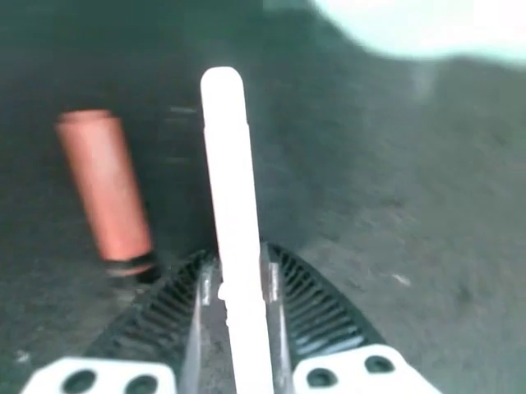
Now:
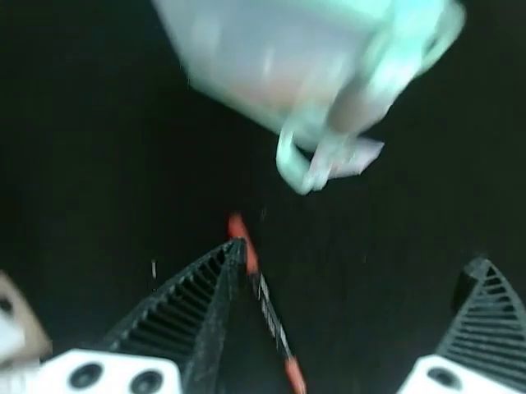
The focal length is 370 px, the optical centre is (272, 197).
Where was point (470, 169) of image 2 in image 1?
out of view
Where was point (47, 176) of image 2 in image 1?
out of view
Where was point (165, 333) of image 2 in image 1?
on the gripper
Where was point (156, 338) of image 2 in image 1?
on the gripper
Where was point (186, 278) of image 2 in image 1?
on the gripper
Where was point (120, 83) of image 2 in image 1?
out of view
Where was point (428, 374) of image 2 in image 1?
on the gripper
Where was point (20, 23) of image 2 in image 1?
out of view
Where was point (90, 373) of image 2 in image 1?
on the gripper
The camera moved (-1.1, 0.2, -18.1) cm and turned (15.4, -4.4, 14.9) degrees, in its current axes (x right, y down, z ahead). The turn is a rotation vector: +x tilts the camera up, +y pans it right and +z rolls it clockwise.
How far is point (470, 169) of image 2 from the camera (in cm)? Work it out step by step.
Match in image 1: out of view, so can't triangulate
Depth by eye ~ 32.1 cm
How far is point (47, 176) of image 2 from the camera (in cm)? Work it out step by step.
Match in image 1: out of view, so can't triangulate
Depth by eye ~ 28.6 cm
